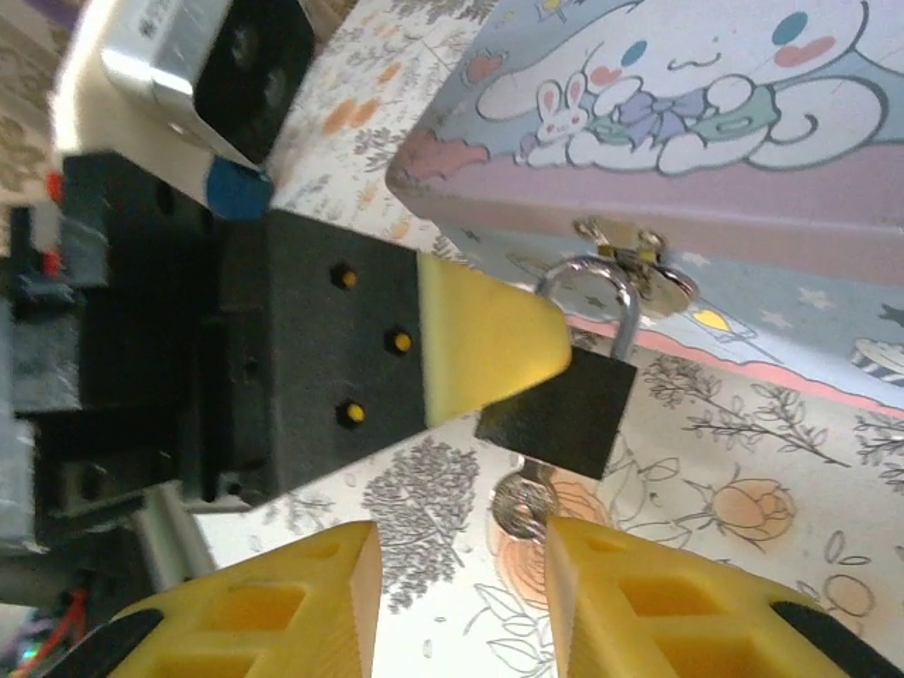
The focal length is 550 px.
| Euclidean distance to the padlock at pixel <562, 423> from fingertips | 4 cm |
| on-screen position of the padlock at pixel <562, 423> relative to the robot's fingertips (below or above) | above |
